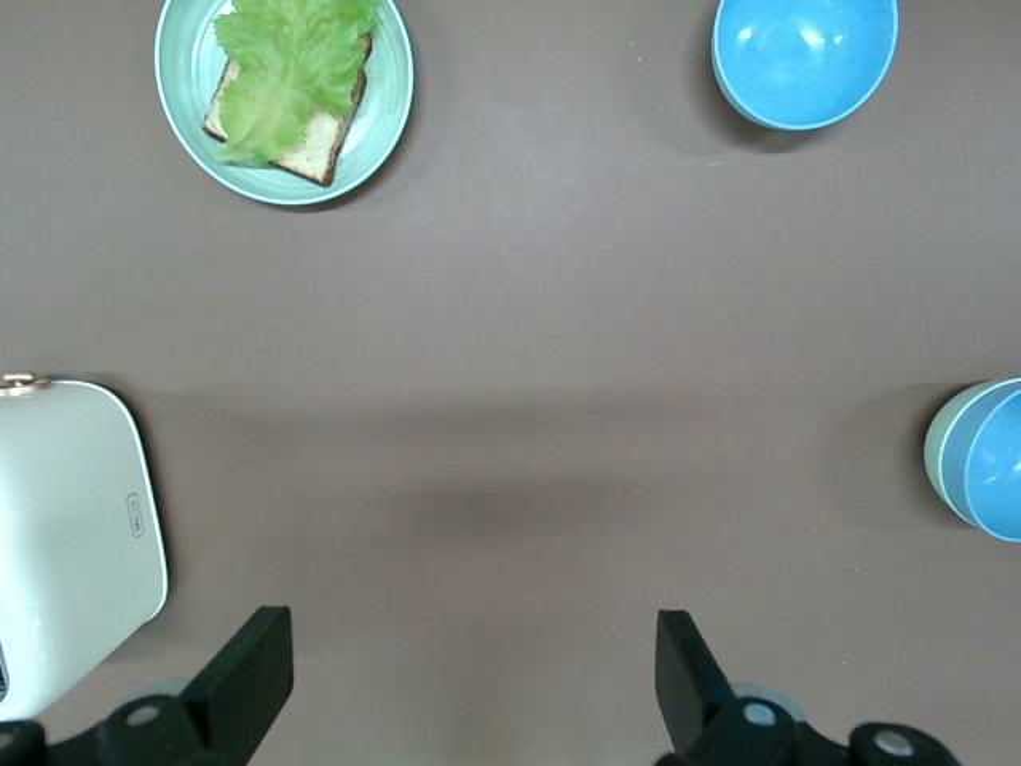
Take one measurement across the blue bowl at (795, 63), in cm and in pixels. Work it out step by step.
Actual span ≈ 13.0 cm
Opposite edges: (713, 65), (889, 65)
Apparent span = 889 − 713 = 176 px
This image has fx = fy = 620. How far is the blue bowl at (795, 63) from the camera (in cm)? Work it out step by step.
Depth = focal length × actual span ÷ apparent span = 620 × 13.0 ÷ 176 = 45.8 cm
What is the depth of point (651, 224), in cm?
51.8
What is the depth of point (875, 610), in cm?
58.5
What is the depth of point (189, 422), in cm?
55.0
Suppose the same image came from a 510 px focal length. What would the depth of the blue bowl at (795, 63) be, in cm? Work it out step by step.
Depth = focal length × actual span ÷ apparent span = 510 × 13.0 ÷ 176 = 37.7 cm
